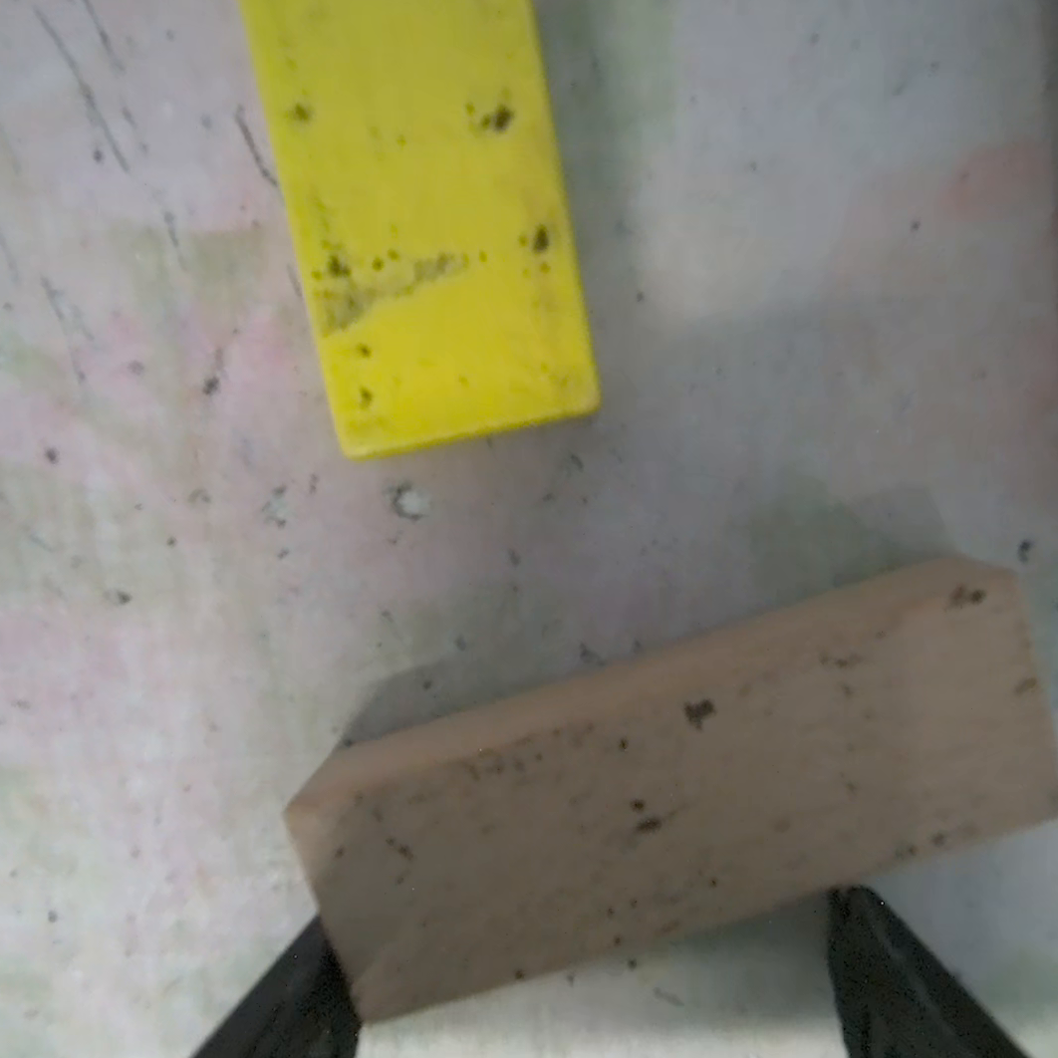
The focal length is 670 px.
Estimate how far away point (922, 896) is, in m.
0.10
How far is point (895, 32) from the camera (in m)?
0.08
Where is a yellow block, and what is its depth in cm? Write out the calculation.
Position in the image: (384, 8)
Opposite edges: (283, 190), (555, 141)
Size in pixels = sqrt((555 - 283)**2 + (190 - 141)**2) = 276 px
Real size ~ 2.9 cm
Depth = focal length * real size / size in pixels = 670 * 2.9 / 276 = 7.0 cm
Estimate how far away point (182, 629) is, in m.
0.09
